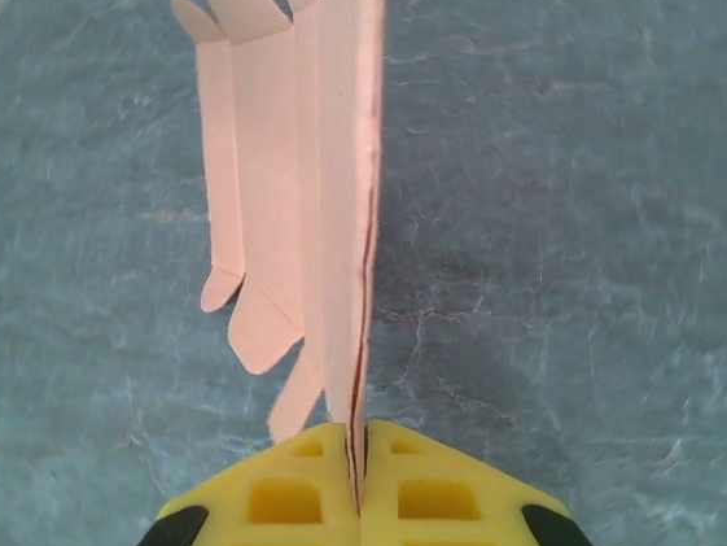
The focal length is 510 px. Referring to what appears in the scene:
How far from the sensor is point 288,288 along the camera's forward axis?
9.81 inches

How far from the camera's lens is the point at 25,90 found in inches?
19.94

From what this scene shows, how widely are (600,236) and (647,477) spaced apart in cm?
12.4

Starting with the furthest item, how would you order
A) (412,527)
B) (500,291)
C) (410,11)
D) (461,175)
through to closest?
(410,11) > (461,175) > (500,291) > (412,527)

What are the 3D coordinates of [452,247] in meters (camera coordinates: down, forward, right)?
(-0.016, 0.308, 0.054)

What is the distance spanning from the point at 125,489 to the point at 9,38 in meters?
0.520

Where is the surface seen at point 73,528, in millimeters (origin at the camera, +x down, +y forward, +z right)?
(164, 327, -186)

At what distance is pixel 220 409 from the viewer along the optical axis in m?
0.321

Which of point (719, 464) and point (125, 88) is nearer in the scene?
point (719, 464)

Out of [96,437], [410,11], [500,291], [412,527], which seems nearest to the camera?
[412,527]

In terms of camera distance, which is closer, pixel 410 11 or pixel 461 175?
pixel 461 175

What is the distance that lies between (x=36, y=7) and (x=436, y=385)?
608 millimetres

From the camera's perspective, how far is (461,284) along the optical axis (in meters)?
0.298

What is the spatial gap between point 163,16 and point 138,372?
0.340 metres

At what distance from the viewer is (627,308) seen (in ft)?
0.872

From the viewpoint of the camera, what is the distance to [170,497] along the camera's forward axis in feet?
1.026

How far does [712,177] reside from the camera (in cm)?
27.3

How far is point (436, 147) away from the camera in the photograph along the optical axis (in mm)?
334

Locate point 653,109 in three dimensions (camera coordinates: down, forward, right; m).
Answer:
(-0.097, 0.296, 0.172)

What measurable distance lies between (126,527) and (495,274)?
0.274 meters

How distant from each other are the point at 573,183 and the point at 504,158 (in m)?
0.044

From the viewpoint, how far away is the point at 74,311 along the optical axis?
0.387 meters

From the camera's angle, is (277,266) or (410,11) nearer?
(277,266)
